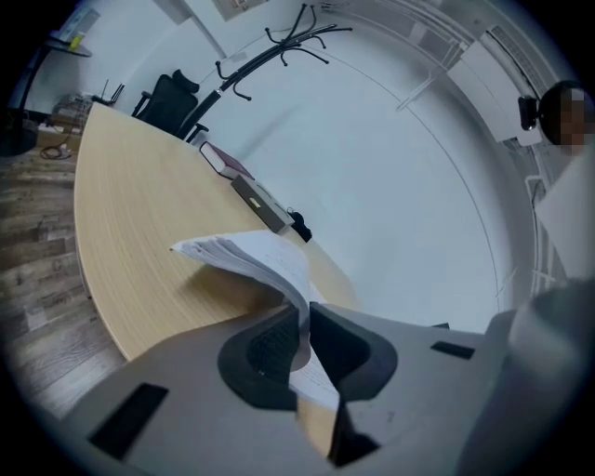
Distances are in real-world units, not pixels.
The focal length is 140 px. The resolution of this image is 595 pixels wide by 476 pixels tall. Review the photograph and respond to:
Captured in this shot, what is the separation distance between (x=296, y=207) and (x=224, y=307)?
0.906 metres

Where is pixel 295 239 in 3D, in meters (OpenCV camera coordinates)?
(-0.022, 0.013, 0.595)

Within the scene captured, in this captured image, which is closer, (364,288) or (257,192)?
(257,192)

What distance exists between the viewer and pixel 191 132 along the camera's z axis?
3.086 ft

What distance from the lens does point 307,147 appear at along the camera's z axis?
3.031 feet

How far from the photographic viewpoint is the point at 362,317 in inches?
3.11

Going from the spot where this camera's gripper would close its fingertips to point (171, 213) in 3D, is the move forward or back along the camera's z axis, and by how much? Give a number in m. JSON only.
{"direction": "forward", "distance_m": 0.041}

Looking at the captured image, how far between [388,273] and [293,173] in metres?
1.038

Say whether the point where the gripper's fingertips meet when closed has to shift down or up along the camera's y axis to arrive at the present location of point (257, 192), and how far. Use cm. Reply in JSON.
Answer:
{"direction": "up", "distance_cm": 19.5}

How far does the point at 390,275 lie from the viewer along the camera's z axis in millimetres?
959

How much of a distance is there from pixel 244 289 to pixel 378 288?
43.94 inches

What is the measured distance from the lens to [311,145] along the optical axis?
3.011 ft

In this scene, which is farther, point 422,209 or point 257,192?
point 422,209

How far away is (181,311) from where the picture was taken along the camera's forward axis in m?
0.092

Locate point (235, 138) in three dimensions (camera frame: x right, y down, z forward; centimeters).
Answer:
(-54.1, -81.6, 97.6)

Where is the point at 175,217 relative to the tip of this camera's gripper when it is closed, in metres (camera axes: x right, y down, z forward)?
(-0.179, -0.080, 0.044)

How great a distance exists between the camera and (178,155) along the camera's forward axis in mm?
257

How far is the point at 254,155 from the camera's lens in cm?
98.0

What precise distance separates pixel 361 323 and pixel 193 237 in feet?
0.679

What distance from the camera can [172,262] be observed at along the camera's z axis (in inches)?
4.52

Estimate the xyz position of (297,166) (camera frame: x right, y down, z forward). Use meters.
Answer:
(-0.024, -0.502, 0.952)

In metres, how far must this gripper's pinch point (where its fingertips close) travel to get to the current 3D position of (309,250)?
0.538

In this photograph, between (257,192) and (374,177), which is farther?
(374,177)

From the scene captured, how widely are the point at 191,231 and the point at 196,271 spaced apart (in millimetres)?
63
